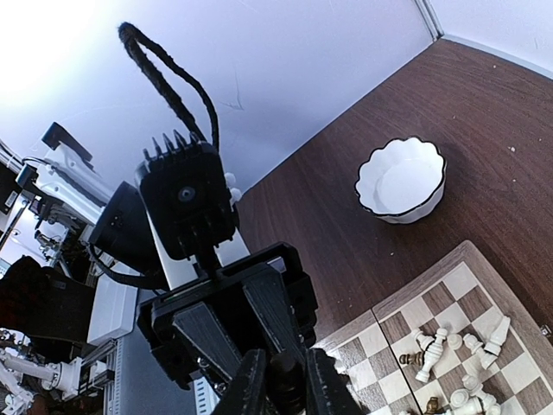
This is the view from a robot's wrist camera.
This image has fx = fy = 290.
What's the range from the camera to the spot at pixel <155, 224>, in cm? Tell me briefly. Relative to the camera, the spot at pixel <155, 224> sits at a depth of 11.6 cm.
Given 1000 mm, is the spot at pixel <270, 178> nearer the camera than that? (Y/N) Y
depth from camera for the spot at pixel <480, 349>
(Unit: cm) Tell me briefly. Measured from the camera, the spot at pixel <480, 349> is 21.2 cm away.
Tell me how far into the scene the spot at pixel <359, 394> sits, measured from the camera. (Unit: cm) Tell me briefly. The range from the camera to the spot at pixel <359, 394> is 27.2 cm.
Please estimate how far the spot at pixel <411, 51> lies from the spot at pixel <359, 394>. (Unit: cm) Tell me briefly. From the spot at pixel <411, 51> to the spot at pixel <359, 394> it is 75.4 cm.
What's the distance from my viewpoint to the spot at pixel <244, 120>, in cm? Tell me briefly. The camera is separated from the spot at pixel <244, 120> by 66.9 cm.
